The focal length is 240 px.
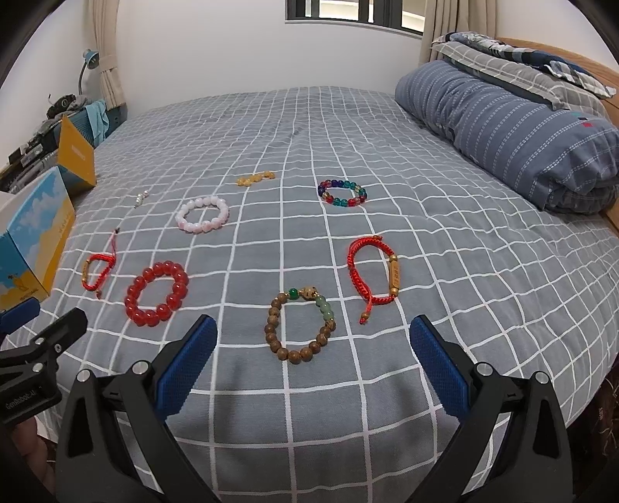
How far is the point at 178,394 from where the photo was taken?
0.213ft

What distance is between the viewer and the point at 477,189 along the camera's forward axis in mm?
335

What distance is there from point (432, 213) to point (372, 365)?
229 mm

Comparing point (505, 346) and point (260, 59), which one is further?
point (260, 59)

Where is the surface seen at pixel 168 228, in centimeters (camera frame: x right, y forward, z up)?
(-18.2, 25.2, 2.9)

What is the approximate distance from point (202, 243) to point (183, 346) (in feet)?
0.577

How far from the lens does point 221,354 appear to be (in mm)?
149

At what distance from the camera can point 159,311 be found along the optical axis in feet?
0.550

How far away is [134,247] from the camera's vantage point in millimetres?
229

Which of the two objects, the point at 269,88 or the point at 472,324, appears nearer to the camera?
the point at 472,324

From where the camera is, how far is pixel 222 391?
0.128m

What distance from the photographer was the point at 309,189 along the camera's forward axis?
0.322 metres

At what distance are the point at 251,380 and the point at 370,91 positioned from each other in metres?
1.248

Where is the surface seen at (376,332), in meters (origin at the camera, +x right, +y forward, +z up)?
(0.046, 0.171, -0.062)

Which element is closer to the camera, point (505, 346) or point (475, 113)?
point (505, 346)

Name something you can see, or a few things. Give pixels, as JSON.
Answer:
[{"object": "brown wooden bead bracelet", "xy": [300, 329]}, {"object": "multicolour bead bracelet", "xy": [342, 192]}, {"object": "rolled blue striped duvet", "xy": [511, 132]}, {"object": "pink bead bracelet", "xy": [202, 213]}]

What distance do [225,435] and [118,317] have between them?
15.2 centimetres

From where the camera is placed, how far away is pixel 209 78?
883 mm
